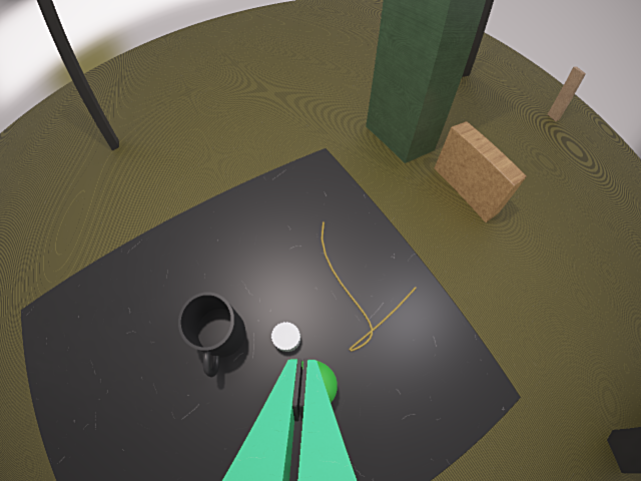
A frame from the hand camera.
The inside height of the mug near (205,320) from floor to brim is 5.9 cm.
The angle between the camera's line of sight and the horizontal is 60 degrees.
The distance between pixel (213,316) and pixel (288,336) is 11.7 cm.
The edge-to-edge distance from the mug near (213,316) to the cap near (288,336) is 4.1 cm.
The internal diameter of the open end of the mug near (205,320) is 6.9 cm.
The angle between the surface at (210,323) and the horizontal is 0 degrees.
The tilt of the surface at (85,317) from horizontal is 0 degrees.
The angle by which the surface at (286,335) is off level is 0 degrees.
